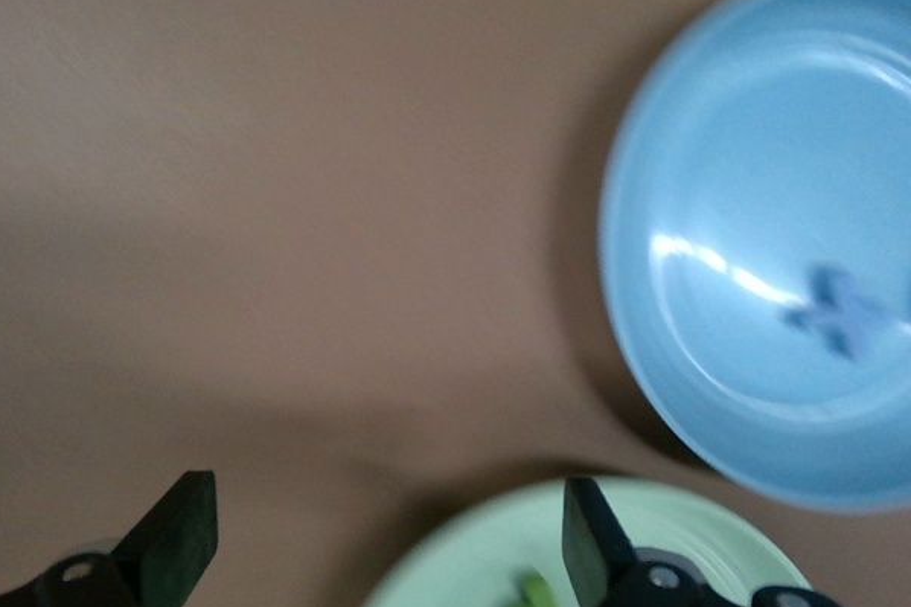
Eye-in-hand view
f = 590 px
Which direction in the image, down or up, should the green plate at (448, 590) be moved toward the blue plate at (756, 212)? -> Up.
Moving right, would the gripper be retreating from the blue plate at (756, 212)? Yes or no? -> No.
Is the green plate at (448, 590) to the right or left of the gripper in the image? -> Right.
